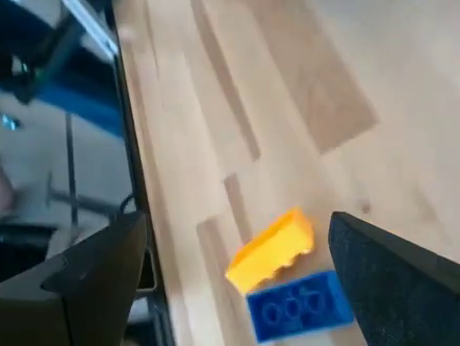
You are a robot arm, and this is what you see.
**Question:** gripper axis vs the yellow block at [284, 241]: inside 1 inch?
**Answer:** no

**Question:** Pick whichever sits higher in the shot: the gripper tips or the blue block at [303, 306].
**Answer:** The gripper tips are higher in the shot.

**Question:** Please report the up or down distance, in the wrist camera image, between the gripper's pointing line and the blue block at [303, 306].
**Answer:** Moving 4.0 inches down aligns it.

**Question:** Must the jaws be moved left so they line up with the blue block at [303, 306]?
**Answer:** no

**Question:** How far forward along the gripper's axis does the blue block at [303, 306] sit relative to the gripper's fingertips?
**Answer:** I'd say 3.0 inches.

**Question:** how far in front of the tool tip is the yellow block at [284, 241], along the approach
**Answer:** Estimated 3.9 inches.

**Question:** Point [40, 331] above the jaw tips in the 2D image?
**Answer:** No.

